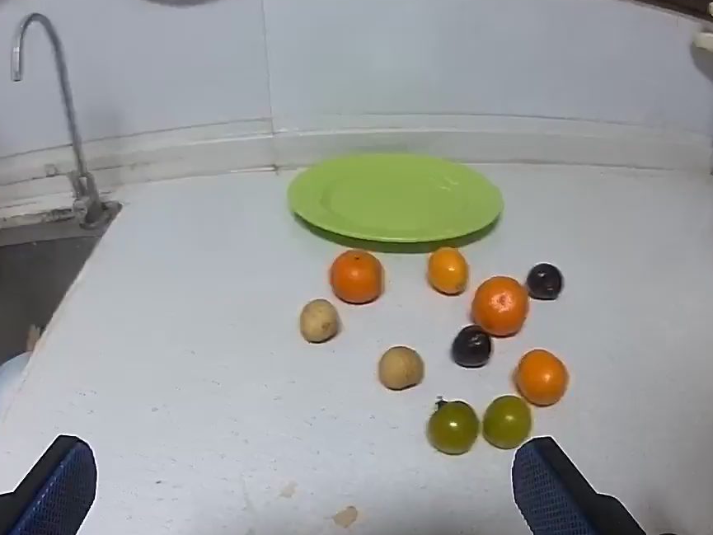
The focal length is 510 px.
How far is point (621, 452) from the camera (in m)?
0.240
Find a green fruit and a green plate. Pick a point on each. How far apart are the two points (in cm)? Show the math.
Green fruit: pixel (508, 412), depth ≈ 25.0 cm
Green plate: pixel (362, 196), depth ≈ 52.4 cm
Difference across the image ≈ 17.3 cm
Depth difference = 52.4 − 25.0 = 27.4 cm
Straight-line distance = √(difference across the image² + depth difference²) = √(17.3² + 27.4²) = 32.4 cm
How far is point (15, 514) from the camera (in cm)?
7.1
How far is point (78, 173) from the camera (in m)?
0.534
